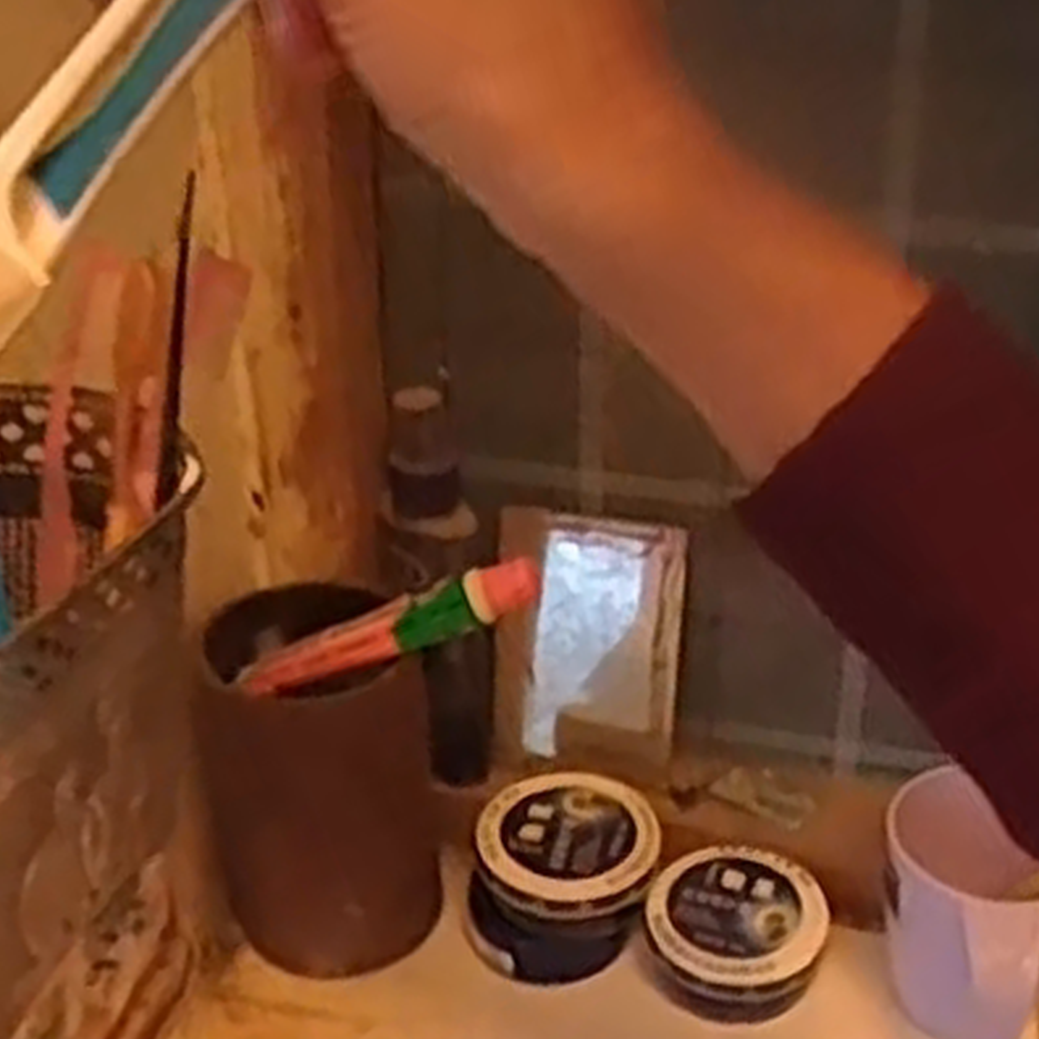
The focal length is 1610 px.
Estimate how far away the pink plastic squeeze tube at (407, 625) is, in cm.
60.0
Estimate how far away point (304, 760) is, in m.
0.595
